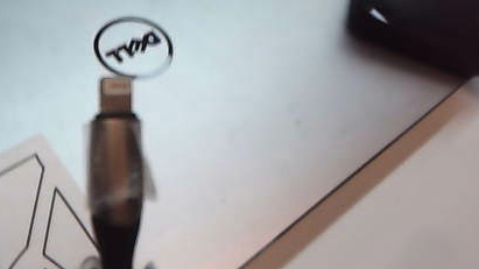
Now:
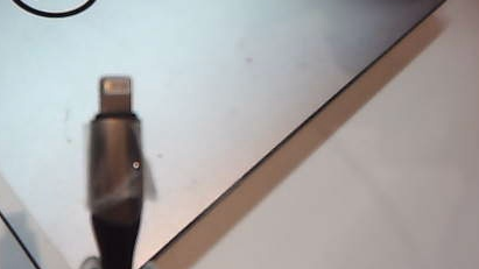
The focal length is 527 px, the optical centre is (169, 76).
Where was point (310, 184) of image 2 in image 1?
[351, 235]
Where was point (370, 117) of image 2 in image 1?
[403, 178]
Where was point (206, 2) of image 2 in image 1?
[260, 71]
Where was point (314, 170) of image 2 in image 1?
[354, 222]
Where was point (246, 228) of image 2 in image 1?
out of view
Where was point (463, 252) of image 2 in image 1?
out of view
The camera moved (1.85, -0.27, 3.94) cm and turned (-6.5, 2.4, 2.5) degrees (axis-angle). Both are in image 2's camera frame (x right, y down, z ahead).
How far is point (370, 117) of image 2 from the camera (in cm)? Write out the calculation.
Same point in image 1: (403, 178)
Lens distortion: small
Corrected for the turn = (403, 178) rotated by (6.5, -2.4, -2.5) degrees = (377, 106)
Parallax in y = 106 - 117 = -11 px
Pixels from centre = 106 - 76 = 30 px
Depth = (focal length · move down - pixels from centre · move ahead) / parallax = (527 · (-0.27) - 30 · 3.94) / (-11) = (-142.29 - 118.2) / (-11) = -260.49 / (-11) = 23.7 cm
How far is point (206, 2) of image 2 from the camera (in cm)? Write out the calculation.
Same point in image 1: (260, 71)
Lens distortion: small
Corrected for the turn = (260, 71) rotated by (6.5, -2.4, -2.5) degrees = (236, 8)
Parallax in x = 236 - 206 = 30 px
Pixels from centre = 236 - 169 = 67 px
Depth = (focal length · move right - pixels from centre · move ahead) / parallax = (527 · 1.85 - 67 · 3.94) / 30 = (974.95 - 263.98) / 30 = 710.97 / 30 = 23.7 cm
